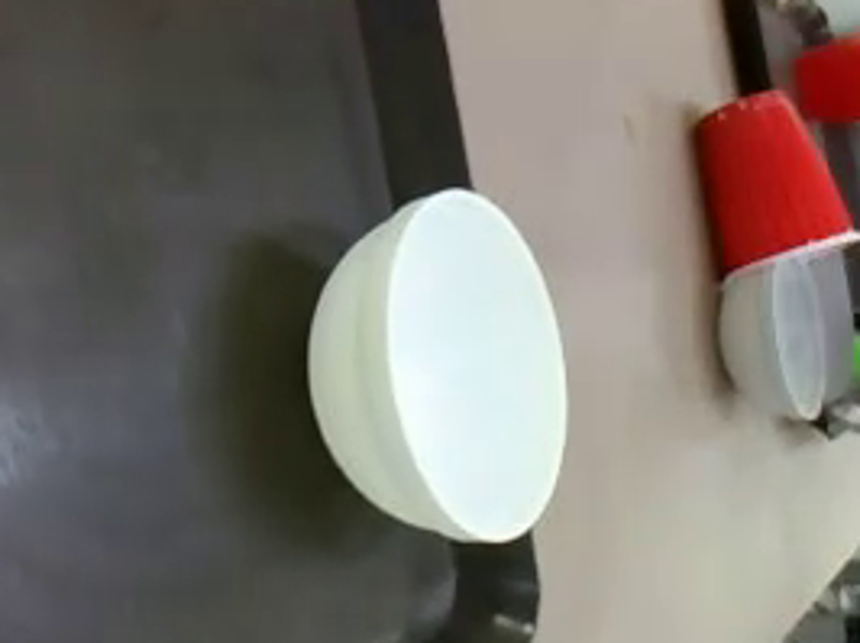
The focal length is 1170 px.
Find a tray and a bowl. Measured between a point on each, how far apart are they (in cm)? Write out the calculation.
Tray: at (59, 147), depth ≈ 28.8 cm
Bowl: at (434, 340), depth ≈ 34.7 cm
Offset in the image plane ≈ 10.8 cm
Depth offset = 34.7 - 28.8 = 5.9 cm
Total distance = sqrt(offset in the image plane^2 + depth offset^2) = sqrt(10.8^2 + 5.9^2) = 12.3 cm
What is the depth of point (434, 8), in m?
0.419
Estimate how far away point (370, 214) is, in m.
0.416
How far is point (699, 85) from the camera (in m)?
0.786
